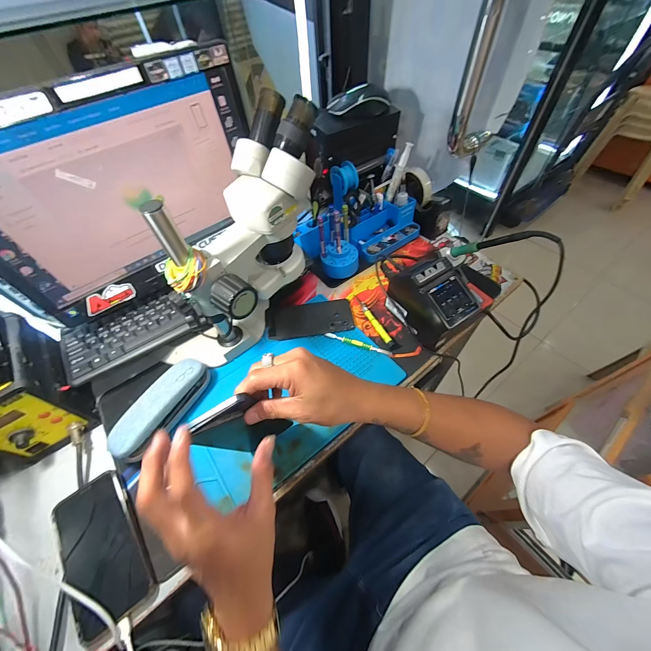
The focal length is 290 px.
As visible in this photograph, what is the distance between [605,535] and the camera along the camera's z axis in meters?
0.226

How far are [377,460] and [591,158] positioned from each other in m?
2.193

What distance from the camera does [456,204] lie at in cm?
166.6

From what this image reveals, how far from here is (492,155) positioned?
1463 mm

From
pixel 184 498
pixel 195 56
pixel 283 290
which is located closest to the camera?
pixel 184 498

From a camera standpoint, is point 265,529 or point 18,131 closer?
point 265,529

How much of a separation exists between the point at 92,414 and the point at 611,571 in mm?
619

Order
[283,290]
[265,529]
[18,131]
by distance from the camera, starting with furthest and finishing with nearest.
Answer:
[283,290], [18,131], [265,529]

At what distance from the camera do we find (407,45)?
55.7 cm

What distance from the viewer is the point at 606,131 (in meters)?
1.517

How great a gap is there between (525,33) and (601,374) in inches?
45.04

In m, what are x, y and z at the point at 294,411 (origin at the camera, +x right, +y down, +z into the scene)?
(-0.031, 0.085, 0.282)

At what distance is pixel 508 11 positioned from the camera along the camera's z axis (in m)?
0.425

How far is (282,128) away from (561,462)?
483mm

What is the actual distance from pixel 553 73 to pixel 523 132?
219 mm

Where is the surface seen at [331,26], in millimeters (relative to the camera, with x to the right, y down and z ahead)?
(11, -529, 505)

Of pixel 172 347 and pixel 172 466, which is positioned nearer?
pixel 172 466

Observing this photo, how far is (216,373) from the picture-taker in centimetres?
47.9

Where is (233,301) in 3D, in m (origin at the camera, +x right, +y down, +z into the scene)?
(-0.115, -0.030, 0.358)

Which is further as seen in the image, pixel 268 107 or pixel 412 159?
pixel 412 159

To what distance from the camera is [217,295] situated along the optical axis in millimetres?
365

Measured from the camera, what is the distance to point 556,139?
5.067 ft

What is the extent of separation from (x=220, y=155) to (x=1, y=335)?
0.375 meters
